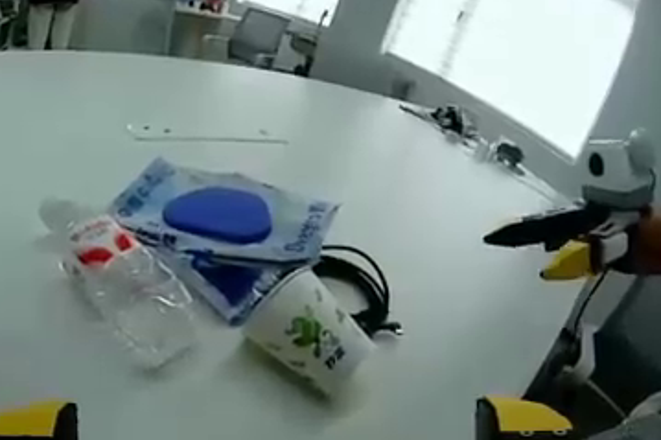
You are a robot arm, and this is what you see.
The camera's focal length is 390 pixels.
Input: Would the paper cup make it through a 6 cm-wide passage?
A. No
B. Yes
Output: A
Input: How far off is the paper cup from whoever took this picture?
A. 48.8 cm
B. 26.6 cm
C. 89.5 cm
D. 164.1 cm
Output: B
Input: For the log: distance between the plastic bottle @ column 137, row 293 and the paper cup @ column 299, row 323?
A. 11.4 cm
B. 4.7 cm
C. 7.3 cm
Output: A
